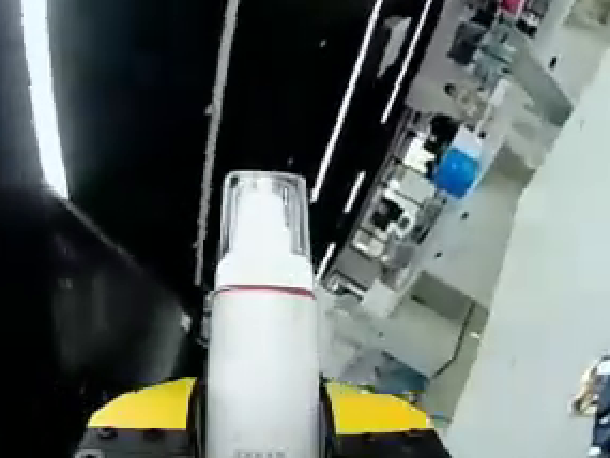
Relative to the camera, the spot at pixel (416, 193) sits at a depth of 592.2 cm.
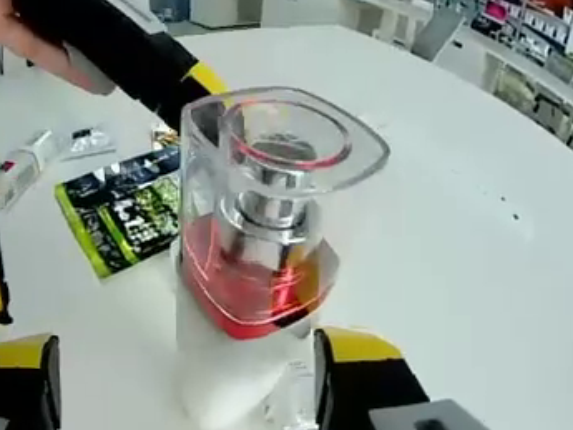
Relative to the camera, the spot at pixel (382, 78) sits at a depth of 65.2 cm.
